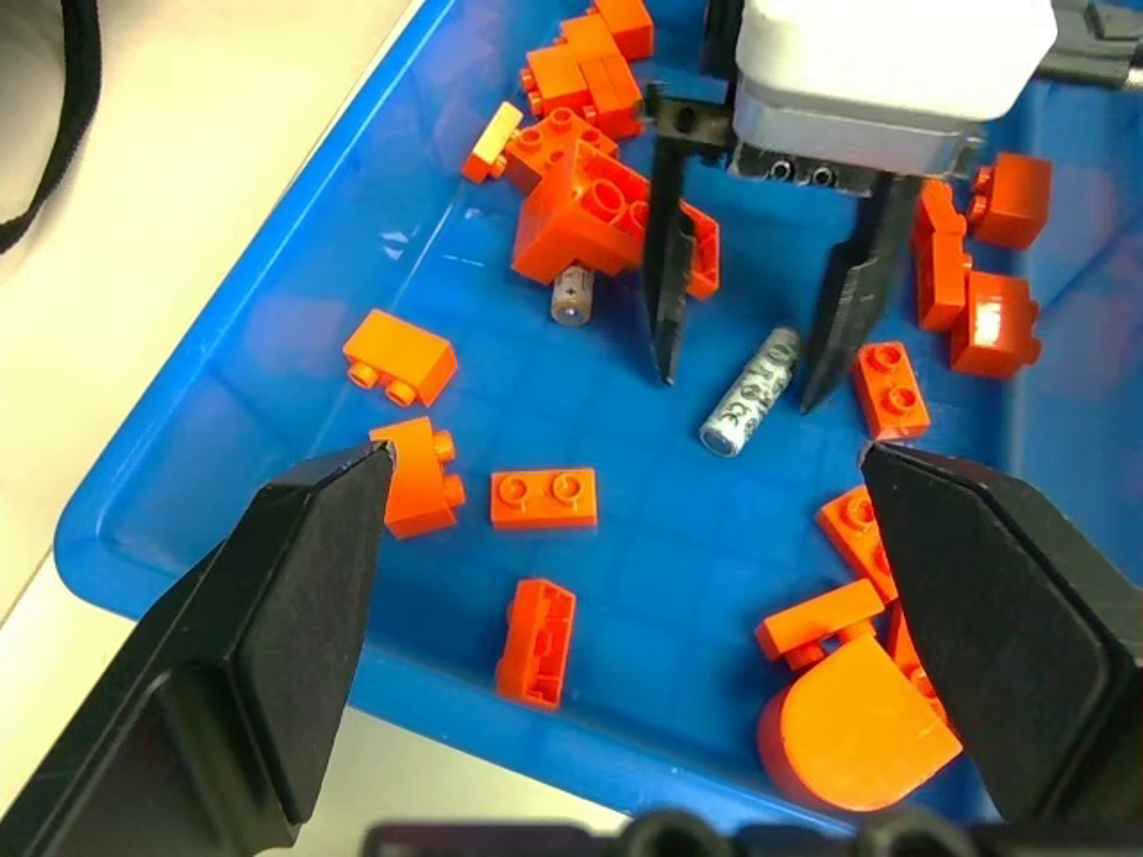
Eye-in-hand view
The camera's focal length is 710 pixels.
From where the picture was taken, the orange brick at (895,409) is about 20.1 centimetres away.
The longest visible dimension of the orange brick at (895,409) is 2.9 centimetres.
